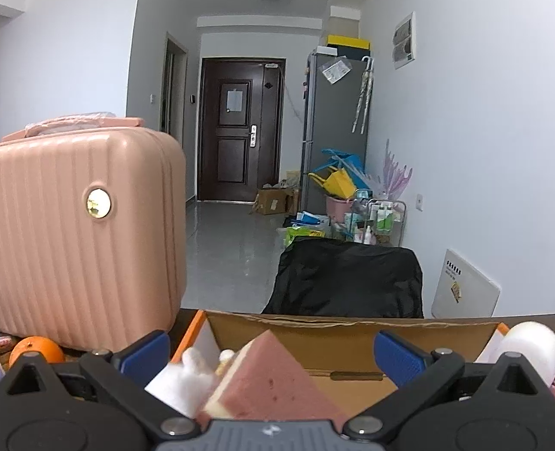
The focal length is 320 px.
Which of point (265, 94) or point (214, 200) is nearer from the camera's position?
point (265, 94)

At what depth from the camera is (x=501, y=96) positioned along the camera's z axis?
912mm

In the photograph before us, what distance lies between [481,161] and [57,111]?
9.816 ft

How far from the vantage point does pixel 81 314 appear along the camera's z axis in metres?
0.270

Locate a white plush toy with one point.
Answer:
[185,379]

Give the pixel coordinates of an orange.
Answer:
(36, 345)

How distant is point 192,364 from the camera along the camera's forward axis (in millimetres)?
162

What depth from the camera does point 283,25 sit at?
372.9cm

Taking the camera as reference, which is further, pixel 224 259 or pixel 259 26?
pixel 259 26

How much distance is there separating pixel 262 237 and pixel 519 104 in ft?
9.012

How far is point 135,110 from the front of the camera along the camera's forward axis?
7.851ft

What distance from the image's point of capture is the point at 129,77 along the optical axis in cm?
217.6

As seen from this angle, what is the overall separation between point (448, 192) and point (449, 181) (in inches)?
2.13

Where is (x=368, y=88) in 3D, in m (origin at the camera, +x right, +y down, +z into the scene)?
(0.803, -1.234, 2.606)

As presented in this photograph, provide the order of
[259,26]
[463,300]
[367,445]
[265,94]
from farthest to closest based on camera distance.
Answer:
[265,94] > [259,26] > [463,300] > [367,445]

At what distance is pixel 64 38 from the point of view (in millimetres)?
1984

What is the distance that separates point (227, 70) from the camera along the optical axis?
13.726ft

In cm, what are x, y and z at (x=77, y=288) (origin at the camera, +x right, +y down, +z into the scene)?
(-19.3, 5.7, 26.2)

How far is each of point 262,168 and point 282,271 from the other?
11.984ft

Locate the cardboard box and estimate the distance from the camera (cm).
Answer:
(318, 345), 30.0 cm
